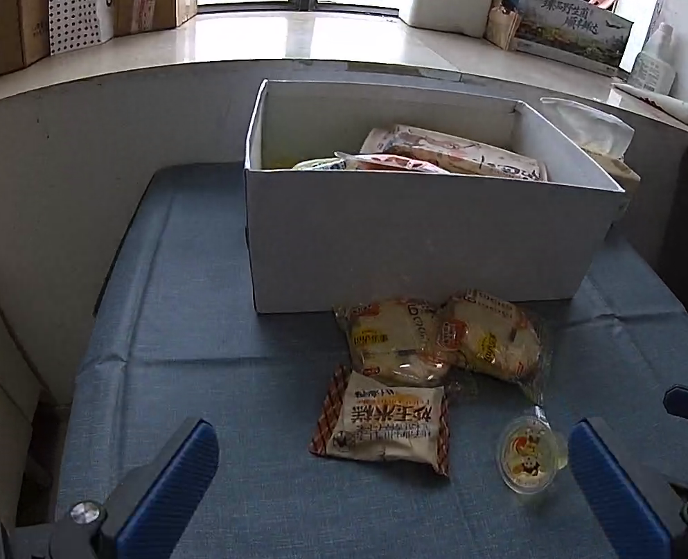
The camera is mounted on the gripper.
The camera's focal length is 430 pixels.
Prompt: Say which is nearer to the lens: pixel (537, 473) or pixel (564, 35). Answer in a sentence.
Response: The closer one is pixel (537, 473).

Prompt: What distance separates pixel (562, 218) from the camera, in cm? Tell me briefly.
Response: 29 centimeters.

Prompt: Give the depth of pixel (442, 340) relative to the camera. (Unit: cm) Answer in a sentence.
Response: The camera is 29 centimeters from pixel (442, 340).

